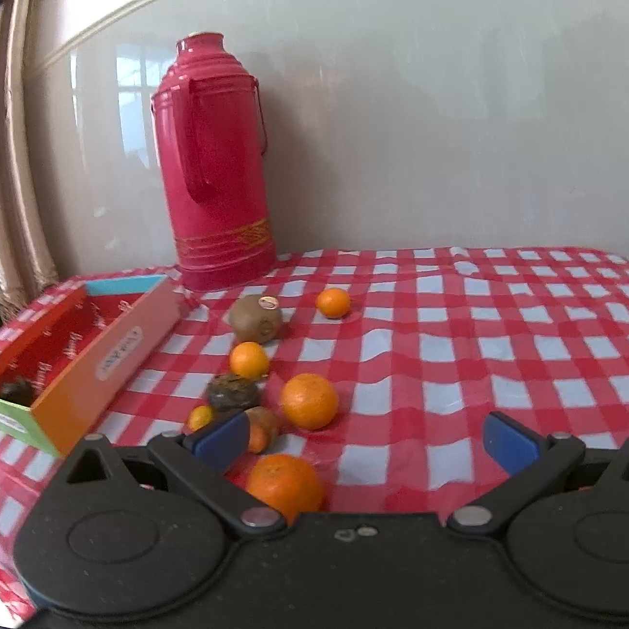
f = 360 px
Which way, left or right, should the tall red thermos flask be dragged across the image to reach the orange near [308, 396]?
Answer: right
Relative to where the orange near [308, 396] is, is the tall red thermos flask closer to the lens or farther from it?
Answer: farther
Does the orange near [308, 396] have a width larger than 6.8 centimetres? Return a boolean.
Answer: false
